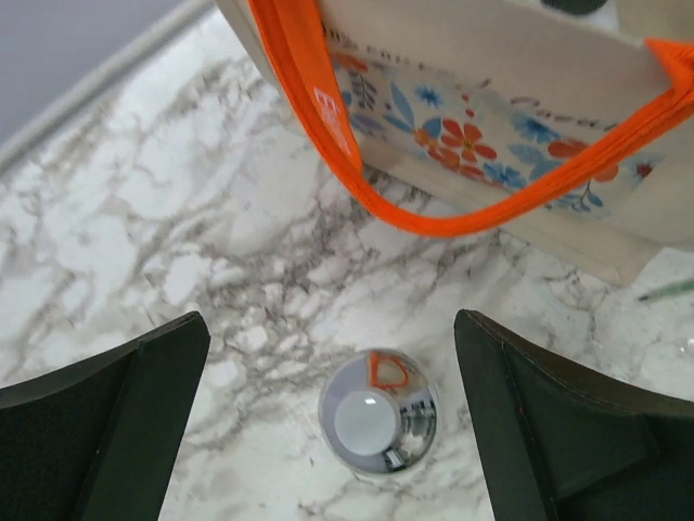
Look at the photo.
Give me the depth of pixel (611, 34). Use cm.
13.7 cm
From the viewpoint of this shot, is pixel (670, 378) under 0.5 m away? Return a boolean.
true
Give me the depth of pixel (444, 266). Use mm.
370 mm
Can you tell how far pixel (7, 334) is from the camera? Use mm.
444 mm
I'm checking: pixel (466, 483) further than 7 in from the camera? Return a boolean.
true
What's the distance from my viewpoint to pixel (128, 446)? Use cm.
9.5 cm
